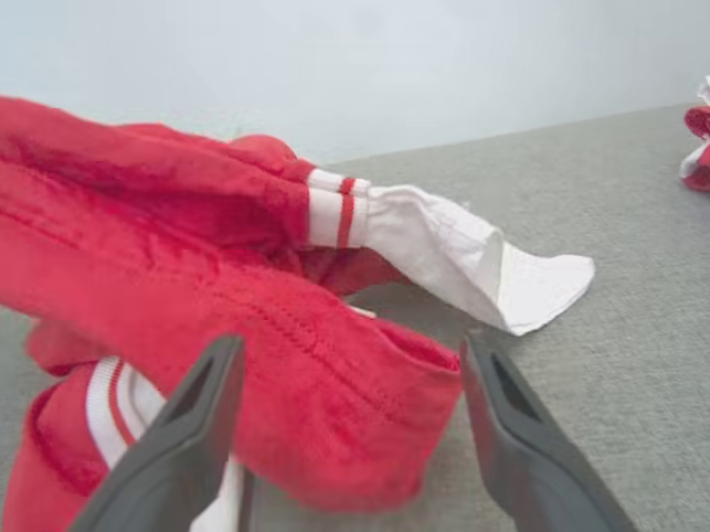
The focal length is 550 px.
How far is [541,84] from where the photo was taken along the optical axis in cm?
59.0

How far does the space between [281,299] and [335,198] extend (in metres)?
0.039

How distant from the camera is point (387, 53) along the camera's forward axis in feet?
1.901

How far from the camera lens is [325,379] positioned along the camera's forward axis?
16.4 centimetres

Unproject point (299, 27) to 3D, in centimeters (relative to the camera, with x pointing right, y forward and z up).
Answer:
(-5.5, 56.9, 23.6)

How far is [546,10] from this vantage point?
0.558 m

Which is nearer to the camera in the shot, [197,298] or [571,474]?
[571,474]

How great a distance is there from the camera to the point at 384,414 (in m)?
0.159

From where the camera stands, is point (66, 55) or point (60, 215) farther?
point (66, 55)

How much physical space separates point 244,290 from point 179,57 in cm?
48.4

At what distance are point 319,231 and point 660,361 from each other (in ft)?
0.454

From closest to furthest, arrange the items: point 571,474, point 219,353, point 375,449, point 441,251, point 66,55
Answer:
point 571,474, point 219,353, point 375,449, point 441,251, point 66,55

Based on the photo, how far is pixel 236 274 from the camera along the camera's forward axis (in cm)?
18.1

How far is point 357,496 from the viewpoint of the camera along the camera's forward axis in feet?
0.517

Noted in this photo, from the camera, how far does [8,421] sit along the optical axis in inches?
9.13

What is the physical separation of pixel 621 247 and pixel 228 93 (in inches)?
18.11

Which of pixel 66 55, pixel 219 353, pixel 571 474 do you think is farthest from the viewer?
pixel 66 55

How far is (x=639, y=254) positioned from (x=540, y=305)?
6.5cm

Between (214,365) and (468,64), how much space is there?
1.815 feet

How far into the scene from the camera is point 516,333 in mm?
216

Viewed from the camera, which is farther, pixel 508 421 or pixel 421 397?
pixel 421 397

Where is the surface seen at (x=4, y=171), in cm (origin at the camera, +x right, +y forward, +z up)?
(-11.9, 18.9, 3.2)

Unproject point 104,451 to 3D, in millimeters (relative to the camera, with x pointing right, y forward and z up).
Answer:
(-84, 174, -62)
